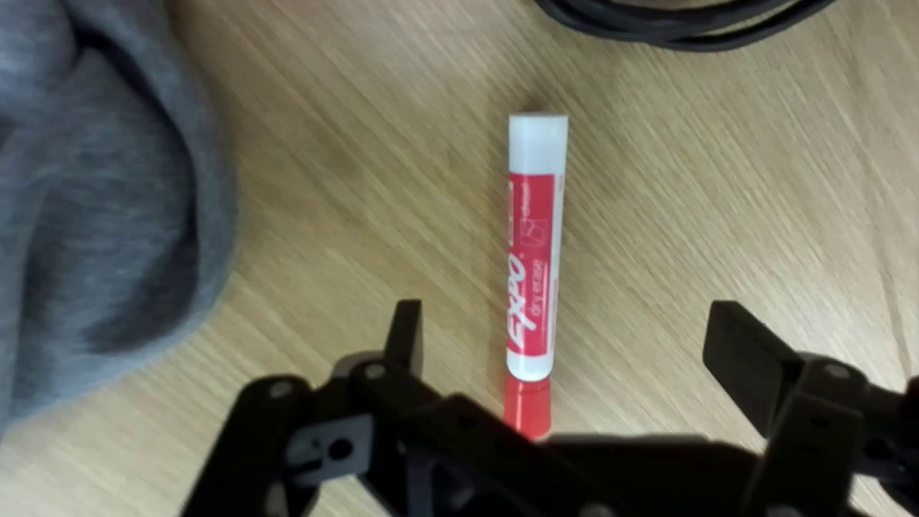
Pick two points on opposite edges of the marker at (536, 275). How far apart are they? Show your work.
True size ≈ 1.6 cm
Edge pixels: (508, 275), (558, 276)
Size in the image = √((558 − 508)² + (276 − 275)²) = 50 px
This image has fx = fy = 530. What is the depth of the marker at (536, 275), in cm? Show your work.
Distance from the camera = focal length × true size / size in the image = 530 × 1.6 / 50 = 17.0 cm
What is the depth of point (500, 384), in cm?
20.3
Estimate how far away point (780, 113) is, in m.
0.180
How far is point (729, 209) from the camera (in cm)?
19.0
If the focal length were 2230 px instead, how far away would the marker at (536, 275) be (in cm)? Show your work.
Distance from the camera = focal length × true size / size in the image = 2230 × 1.6 / 50 = 71.4 cm
